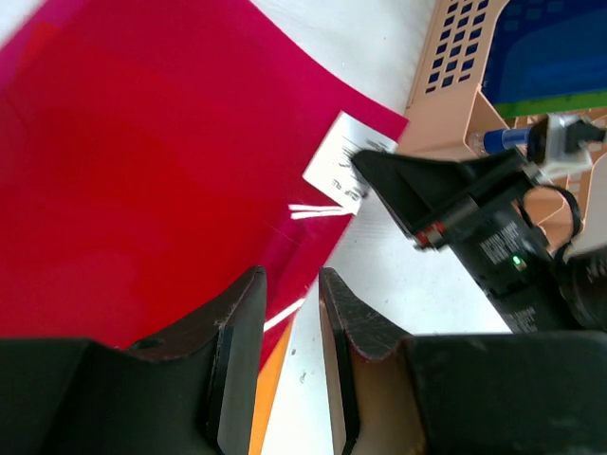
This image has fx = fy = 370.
If the white label at pixel (332, 174) and the red notebook at pixel (165, 123) swapped places, which one would move leftward in the picture, the white label at pixel (332, 174) or the red notebook at pixel (165, 123)?
the white label
In the camera's view, which way would the red notebook at pixel (165, 123) need to slide to line up with the white label at pixel (332, 174): left or right?
right
